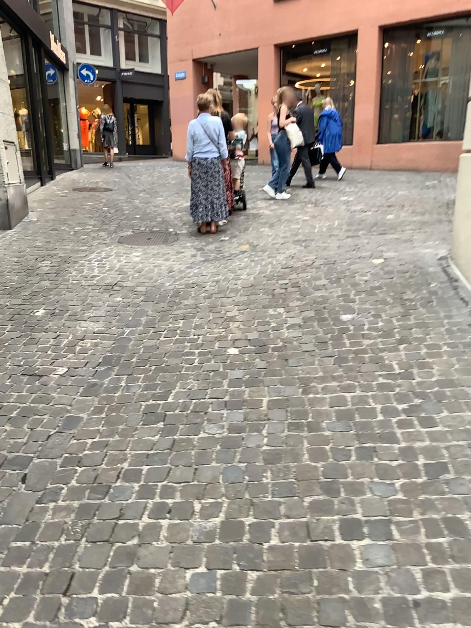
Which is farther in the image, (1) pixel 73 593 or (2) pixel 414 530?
(2) pixel 414 530

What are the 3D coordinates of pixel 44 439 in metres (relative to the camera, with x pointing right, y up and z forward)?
(-0.88, -0.61, 2.43)

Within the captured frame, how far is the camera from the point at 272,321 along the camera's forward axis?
139 inches

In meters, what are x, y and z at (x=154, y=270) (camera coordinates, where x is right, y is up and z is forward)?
(-0.74, 0.35, 4.88)

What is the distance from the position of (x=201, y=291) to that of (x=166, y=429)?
6.34 feet

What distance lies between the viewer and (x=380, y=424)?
2.32 meters

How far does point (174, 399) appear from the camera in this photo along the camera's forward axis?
8.84 feet

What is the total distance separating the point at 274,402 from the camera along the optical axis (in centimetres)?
258

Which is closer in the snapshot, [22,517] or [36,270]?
[22,517]

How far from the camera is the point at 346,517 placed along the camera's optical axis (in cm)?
183

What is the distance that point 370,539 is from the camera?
1.73m

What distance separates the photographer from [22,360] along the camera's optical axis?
10.5 feet

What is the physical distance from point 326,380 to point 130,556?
4.48 feet

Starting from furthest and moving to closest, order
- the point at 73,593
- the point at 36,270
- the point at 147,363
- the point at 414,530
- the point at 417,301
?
the point at 36,270 → the point at 417,301 → the point at 147,363 → the point at 414,530 → the point at 73,593

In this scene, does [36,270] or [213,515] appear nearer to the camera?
[213,515]

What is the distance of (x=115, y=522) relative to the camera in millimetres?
1895

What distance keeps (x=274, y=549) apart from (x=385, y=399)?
1035 millimetres

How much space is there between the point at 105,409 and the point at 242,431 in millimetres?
746

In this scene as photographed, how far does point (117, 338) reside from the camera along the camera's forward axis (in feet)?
11.5

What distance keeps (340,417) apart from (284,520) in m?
0.69

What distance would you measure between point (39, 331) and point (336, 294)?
2.14 meters

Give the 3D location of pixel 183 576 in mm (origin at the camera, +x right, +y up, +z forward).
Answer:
(-159, -850, 1655)

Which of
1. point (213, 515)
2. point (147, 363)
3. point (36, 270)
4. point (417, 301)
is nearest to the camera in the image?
point (213, 515)
